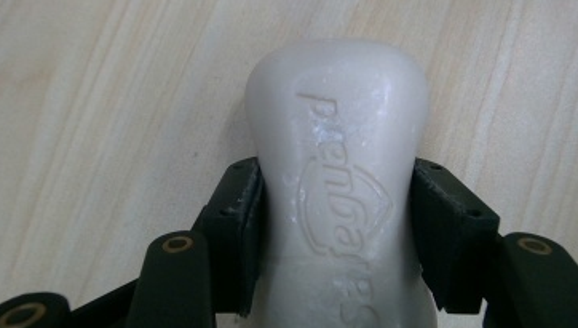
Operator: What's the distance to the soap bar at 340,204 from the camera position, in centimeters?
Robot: ~7 cm.
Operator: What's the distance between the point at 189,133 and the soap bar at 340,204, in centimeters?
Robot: ~7 cm.
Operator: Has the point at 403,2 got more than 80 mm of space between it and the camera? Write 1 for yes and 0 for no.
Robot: 1
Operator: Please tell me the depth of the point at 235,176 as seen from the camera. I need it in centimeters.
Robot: ~8 cm.
